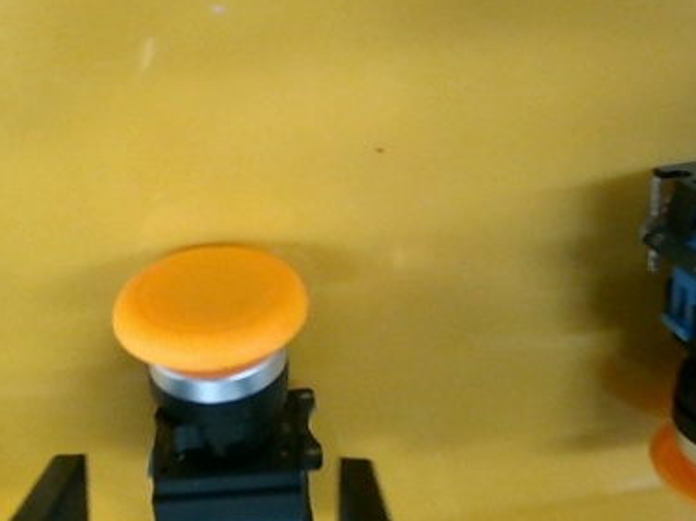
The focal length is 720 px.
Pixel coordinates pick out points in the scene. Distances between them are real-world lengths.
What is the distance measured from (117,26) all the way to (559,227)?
107 mm

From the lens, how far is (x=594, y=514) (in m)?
0.21

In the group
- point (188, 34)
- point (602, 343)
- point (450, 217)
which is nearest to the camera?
point (188, 34)

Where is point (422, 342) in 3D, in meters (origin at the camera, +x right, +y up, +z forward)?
(0.018, -0.020, 0.180)

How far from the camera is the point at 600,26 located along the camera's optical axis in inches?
5.93

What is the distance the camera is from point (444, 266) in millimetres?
171

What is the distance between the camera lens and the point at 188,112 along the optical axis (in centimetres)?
14.7

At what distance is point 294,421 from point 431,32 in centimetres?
9.0

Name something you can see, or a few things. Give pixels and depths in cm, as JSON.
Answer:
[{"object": "yellow button", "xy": [216, 323], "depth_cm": 14.0}]

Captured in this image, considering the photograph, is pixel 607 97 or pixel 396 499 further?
pixel 396 499

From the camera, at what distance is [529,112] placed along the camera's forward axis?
15.7cm

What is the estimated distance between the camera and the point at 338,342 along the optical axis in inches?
6.97

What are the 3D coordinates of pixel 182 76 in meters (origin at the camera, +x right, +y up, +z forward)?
(-0.034, 0.038, 0.143)

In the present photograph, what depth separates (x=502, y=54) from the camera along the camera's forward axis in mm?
151

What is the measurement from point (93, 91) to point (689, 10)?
12.3cm

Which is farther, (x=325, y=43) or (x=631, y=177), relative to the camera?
(x=631, y=177)

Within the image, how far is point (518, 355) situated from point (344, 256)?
0.05 metres

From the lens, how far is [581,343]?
0.19m
